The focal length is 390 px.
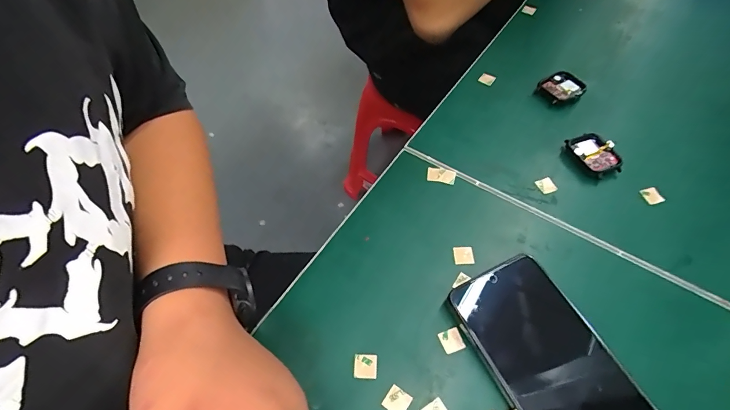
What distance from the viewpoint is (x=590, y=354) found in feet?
0.85

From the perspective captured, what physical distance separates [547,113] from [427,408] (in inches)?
12.35

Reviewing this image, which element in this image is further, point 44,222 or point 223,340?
point 223,340

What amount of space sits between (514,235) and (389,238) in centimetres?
10.5

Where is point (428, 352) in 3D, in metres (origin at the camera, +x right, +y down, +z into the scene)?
(0.045, 0.105, 0.275)

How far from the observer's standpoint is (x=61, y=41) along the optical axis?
0.623 ft

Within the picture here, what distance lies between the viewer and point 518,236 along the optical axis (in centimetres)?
32.8

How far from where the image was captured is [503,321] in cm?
27.5

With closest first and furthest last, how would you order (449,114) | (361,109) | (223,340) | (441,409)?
(223,340), (441,409), (449,114), (361,109)

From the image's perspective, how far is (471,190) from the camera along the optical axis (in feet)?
1.16

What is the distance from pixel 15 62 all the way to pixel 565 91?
1.439 feet

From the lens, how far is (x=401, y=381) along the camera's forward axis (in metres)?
0.26

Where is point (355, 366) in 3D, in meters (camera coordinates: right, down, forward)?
(-0.007, 0.112, 0.270)

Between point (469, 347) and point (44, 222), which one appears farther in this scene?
point (469, 347)

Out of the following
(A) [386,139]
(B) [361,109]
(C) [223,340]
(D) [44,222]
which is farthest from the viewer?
(A) [386,139]

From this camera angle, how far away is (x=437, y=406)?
0.838 feet

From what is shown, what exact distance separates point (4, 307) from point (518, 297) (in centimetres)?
28.9

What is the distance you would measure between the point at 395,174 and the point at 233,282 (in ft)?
0.59

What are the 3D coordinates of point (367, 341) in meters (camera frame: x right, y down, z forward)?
(0.001, 0.098, 0.279)

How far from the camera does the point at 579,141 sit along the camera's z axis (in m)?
0.37

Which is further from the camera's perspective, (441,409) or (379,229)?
(379,229)

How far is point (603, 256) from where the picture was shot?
31.3 cm

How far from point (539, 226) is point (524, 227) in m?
0.01
